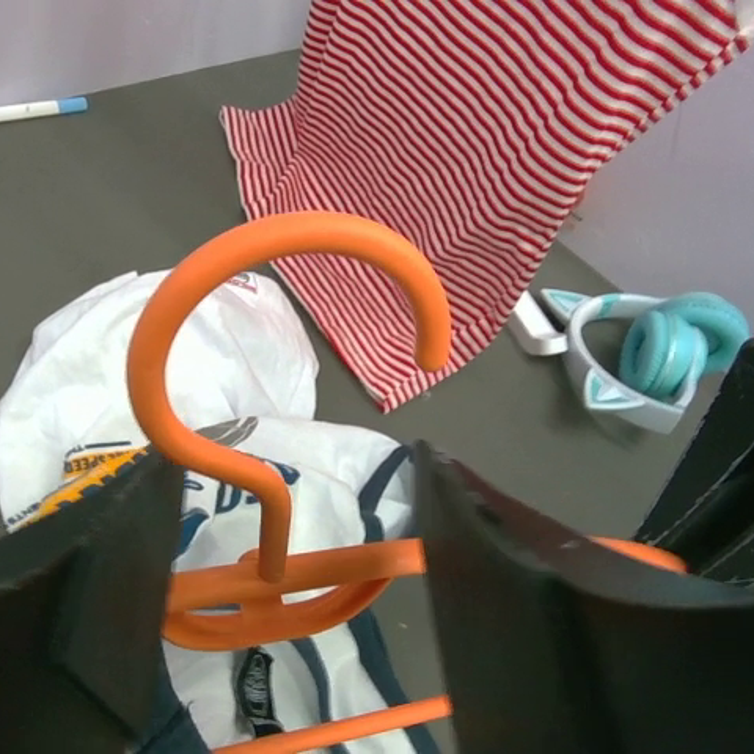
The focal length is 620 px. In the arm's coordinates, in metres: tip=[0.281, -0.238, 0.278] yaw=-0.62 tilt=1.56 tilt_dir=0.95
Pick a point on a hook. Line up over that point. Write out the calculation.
Hook: at (264, 239)
Where the gripper would land: (296, 457)
Error right in the picture ≈ -0.021 m
Error up in the picture ≈ -0.007 m (measured parallel to the ground, though from here the point appears above the landing spot)
Picture right, in the arm's axes = (cos(yaw), sin(yaw)) = (cos(-0.62), sin(-0.62)) = (0.814, -0.581)
Picture up, in the arm's axes = (-sin(yaw), cos(yaw)) = (0.581, 0.814)
Move = error right * picture right + error up * picture up = -0.021 * (0.814, -0.581) + (-0.007) * (0.581, 0.814) = (-0.021, 0.007) m
Goal = tip + move = (0.281, -0.238) + (-0.021, 0.007) = (0.260, -0.231) m
Length of the move = sqrt((-0.021)^2 + 0.007^2) = 0.022 m
Lined up to begin with (within 0.02 m)? 0.022 >= 0.02, so no
